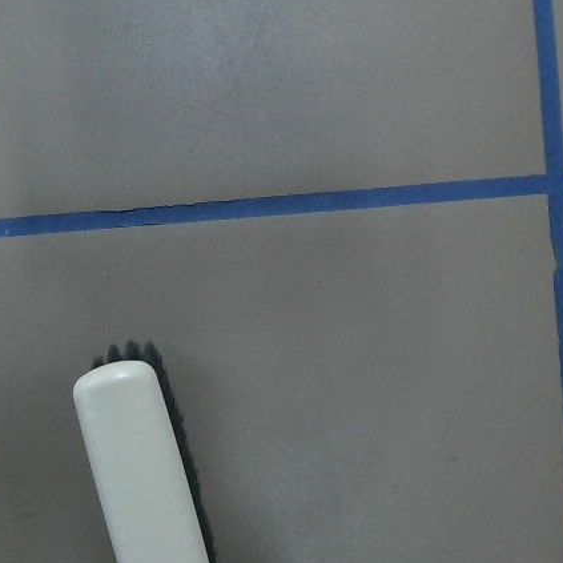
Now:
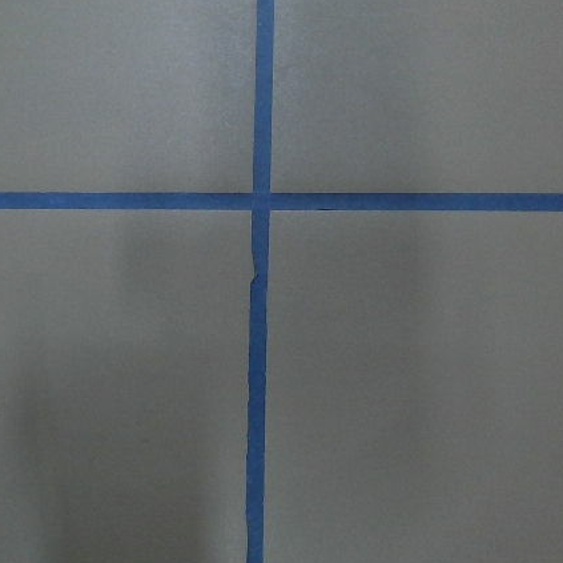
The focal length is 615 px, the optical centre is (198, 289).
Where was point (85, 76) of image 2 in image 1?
[338, 57]
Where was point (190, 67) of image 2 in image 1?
[459, 37]
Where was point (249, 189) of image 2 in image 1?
[541, 171]
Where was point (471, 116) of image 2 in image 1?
out of view
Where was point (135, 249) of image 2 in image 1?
[417, 250]
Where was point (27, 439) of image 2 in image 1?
[318, 471]
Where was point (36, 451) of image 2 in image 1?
[330, 483]
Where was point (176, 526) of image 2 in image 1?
[496, 546]
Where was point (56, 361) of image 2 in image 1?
[341, 382]
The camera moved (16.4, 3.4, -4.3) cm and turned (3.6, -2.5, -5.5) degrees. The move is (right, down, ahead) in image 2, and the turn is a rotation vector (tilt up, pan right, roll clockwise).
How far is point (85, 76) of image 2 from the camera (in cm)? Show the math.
Match in image 1: (338, 57)
Lens distortion: small
Corrected for the turn = (338, 57) rotated by (-3.6, 2.5, 5.5) degrees = (383, 113)
Disparity in x = 383 - 85 = 298 px
Pixels from centre = 383 - 198 = 185 px
Depth = (focal length * move right - pixels from centre * move ahead) / disparity = (615 * 16.4 - 185 * (-4.3)) / 298 = (10086 - (-795.5)) / 298 = 10881.5 / 298 = 36.5 cm
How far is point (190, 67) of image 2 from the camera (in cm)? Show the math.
Match in image 1: (459, 37)
Lens distortion: small
Corrected for the turn = (459, 37) rotated by (-3.6, 2.5, 5.5) degrees = (506, 104)
Disparity in x = 506 - 190 = 316 px
Pixels from centre = 506 - 198 = 308 px
Depth = (focal length * move right - pixels from centre * move ahead) / disparity = (615 * 16.4 - 308 * (-4.3)) / 316 = (10086 - (-1324.4)) / 316 = 11410.4 / 316 = 36.1 cm
